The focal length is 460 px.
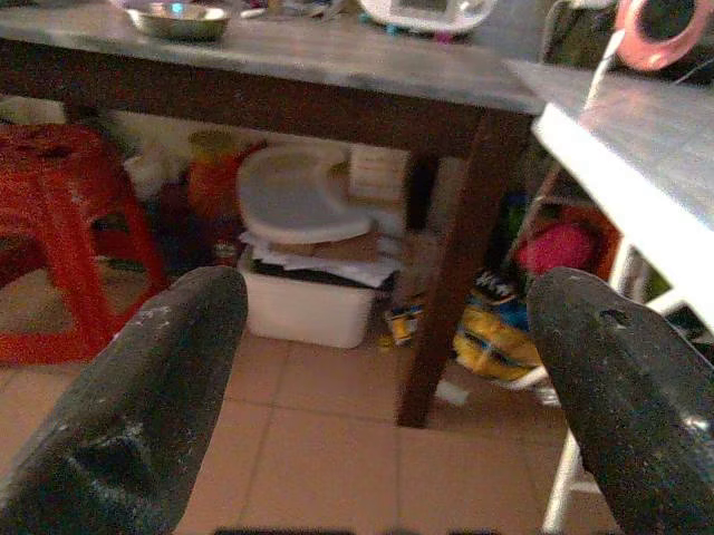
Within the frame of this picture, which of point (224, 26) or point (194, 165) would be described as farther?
point (194, 165)

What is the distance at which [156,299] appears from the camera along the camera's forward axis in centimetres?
7.9

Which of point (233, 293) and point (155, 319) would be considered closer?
point (155, 319)

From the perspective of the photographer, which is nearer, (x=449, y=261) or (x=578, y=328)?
(x=578, y=328)

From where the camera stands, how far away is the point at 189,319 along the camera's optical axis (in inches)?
2.90

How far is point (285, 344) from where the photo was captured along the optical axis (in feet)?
3.647

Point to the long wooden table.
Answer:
(301, 68)

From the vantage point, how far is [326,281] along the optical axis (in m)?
1.006

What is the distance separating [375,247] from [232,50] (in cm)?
58.1

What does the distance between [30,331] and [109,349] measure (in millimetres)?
1192

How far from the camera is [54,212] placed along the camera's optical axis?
77.6 centimetres

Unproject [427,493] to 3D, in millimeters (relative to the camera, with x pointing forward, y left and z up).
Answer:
(863, -126, -429)

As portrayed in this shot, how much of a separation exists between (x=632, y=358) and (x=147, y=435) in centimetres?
7.1

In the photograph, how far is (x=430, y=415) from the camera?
0.999 metres

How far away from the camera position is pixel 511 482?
89.7cm

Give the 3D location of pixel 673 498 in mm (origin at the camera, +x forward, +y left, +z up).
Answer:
(60, -42, -31)

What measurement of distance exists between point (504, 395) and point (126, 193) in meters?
0.956

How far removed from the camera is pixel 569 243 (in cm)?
98.9
